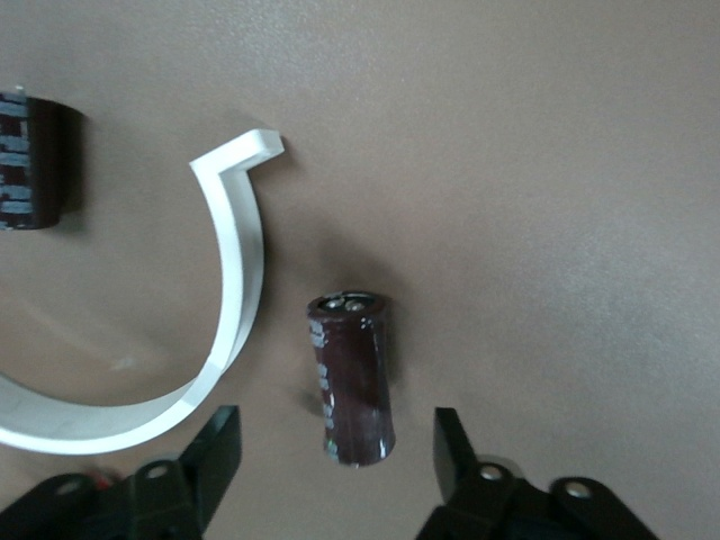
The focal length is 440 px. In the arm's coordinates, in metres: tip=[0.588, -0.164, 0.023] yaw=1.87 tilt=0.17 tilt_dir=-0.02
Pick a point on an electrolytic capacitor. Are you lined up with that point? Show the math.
Electrolytic capacitor: pixel (352, 378)
Going straight down, the gripper lands at: (336, 439)
Error right in the picture ~ 0.008 m
Error up in the picture ~ 0.028 m
Picture right, in the arm's axes = (cos(yaw), sin(yaw)) = (cos(1.87), sin(1.87)) = (-0.295, 0.956)
Picture up, in the arm's axes = (-sin(yaw), cos(yaw)) = (-0.956, -0.295)
Move = error right * picture right + error up * picture up = 0.008 * (-0.295, 0.956) + 0.028 * (-0.956, -0.295) = (-0.029, -0.001) m
Goal = tip + move = (0.588, -0.164) + (-0.029, -0.001) = (0.559, -0.165) m
Distance to move = sqrt((-0.029)**2 + (-0.001)**2) = 0.029 m
Lined up (within 0.02 m)? 0.029 >= 0.02, so no
